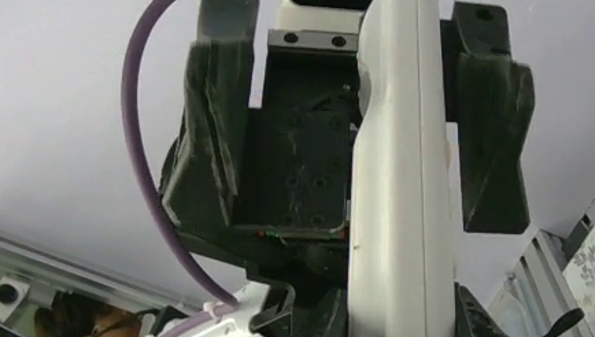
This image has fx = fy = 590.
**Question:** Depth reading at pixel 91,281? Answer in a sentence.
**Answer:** Pixel 91,281 appears at a camera distance of 31.8 in.

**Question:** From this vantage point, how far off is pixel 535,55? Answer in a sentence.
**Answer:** The distance from the camera to pixel 535,55 comes out to 24.6 in.

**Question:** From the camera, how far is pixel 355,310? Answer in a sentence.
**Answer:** In this image, the depth of pixel 355,310 is roughly 4.6 in.

